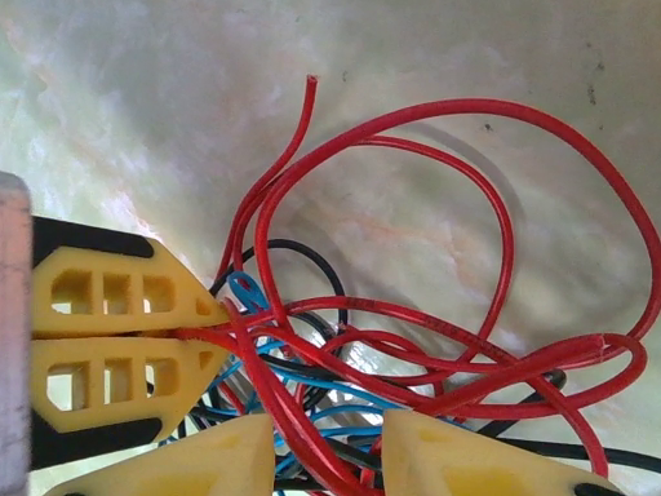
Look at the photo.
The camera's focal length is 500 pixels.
1. Not the pixel distance, the real one: how far is the spot at (497, 401) from the spot at (25, 404)? [inches] Roughly is fine. Tell me briefly.
Looks like 6 in.
2. the spot at (517, 127) vs the spot at (25, 404), which is further away
Answer in a sentence.
The spot at (517, 127), it's more distant.
3. Calculate the distance from the spot at (433, 367) to the spot at (575, 134). [inches] Roughly is fine. Tell me briefly.
About 3 in, straight-line.
4. Out of the spot at (630, 240) and the spot at (150, 136), which one is the farther away? Answer in a sentence.
I'd go with the spot at (150, 136).
5. Depth to the spot at (497, 401), please. [inches] Roughly is fine. Tell me briefly.
Depth: 6 in.
6. Say the depth of the spot at (433, 367). [inches] Roughly is fine. Answer in a sentence.
It's roughly 7 in from the lens.
